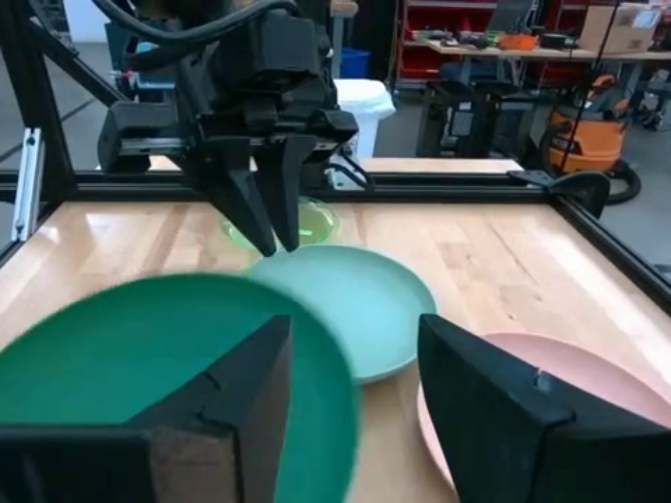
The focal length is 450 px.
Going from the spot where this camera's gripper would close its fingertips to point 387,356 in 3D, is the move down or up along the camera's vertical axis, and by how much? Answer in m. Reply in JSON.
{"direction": "down", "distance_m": 0.069}

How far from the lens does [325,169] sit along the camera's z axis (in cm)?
63.9

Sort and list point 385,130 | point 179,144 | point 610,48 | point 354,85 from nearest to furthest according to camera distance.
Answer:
point 179,144
point 354,85
point 610,48
point 385,130

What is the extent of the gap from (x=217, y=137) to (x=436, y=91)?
297.3cm

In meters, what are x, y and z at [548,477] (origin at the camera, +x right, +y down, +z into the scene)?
(0.027, 0.029, 0.059)

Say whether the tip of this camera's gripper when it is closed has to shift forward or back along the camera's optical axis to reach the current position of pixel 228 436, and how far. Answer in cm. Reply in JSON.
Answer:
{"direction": "back", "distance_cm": 5.5}

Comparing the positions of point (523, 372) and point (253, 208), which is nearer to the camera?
point (523, 372)

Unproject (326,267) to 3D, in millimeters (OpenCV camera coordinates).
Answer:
(-11, 18, 492)

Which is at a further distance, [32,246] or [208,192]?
[32,246]

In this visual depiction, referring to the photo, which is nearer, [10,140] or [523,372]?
[523,372]

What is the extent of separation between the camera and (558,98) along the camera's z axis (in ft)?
9.531

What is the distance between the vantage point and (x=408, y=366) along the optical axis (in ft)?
1.268

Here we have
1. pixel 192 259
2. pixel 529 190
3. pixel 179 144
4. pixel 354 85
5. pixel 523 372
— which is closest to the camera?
pixel 523 372

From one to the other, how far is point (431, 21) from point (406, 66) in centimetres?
36.5

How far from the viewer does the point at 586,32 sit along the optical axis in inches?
106.89

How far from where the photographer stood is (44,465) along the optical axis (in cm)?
3.4

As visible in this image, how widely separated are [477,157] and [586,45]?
0.877 m

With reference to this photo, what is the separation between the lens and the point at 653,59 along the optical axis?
9.437 feet

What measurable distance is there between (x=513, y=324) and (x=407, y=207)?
256 millimetres

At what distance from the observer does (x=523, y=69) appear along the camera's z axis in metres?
3.301

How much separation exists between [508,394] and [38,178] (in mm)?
626

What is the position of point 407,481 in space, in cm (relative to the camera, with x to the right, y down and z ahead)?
(4.7, 15.0, 29.6)

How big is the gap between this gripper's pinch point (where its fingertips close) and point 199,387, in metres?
0.049

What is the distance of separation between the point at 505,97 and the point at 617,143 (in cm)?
75.9

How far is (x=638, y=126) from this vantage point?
4017 mm

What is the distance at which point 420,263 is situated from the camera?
1.735 ft

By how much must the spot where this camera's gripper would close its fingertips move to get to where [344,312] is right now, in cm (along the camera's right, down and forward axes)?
(0.4, 3.9, 32.5)
